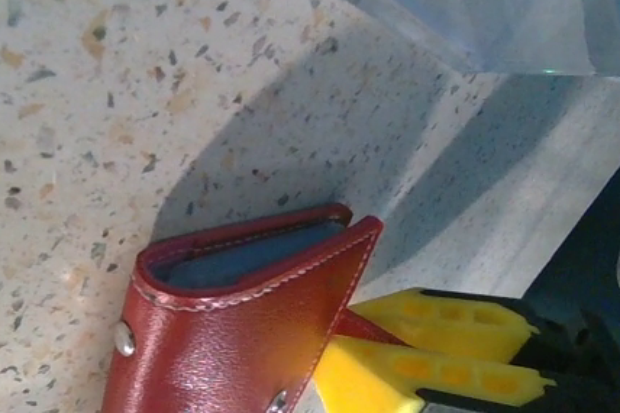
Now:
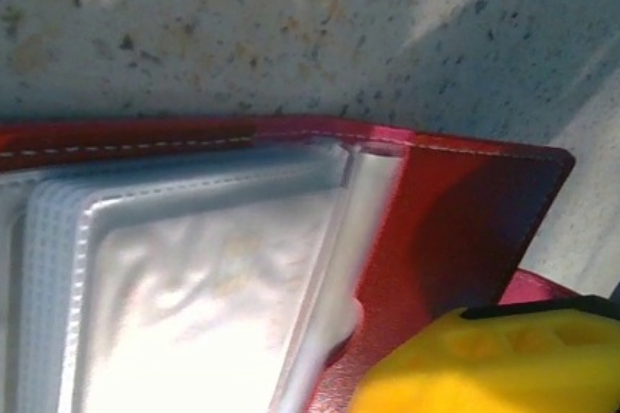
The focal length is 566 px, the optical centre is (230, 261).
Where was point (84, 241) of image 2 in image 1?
moved
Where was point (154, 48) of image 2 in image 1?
[252, 103]
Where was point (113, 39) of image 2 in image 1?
[231, 96]
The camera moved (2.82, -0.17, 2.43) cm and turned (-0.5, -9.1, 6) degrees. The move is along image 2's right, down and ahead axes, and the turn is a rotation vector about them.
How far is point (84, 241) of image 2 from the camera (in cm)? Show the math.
Match in image 1: it moved, so can't triangulate
Estimated depth ≈ 7.2 cm
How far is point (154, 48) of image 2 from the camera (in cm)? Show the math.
Match in image 1: (252, 103)
Lens distortion: small
Corrected for the turn = (252, 103) rotated by (0.5, 9.1, -6) degrees = (326, 89)
Disparity in x = 326 - 154 = 172 px
Pixels from centre = 326 - 230 = 96 px
Depth = (focal length · move right - pixels from centre · move ahead) / disparity = (566 · 2.82 - 96 · 2.43) / 172 = (1596.12 - 233.28) / 172 = 1362.84 / 172 = 7.9 cm
